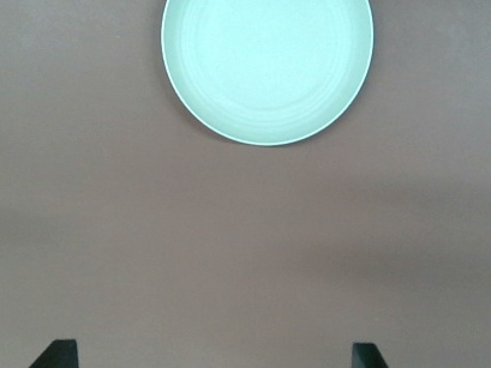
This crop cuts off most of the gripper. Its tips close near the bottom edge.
### Can you see if the green plate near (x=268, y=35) is left of the fingertips? Reply YES or NO.
NO

### in the cam frame, jaws up or down toward the green plate
The answer is up.

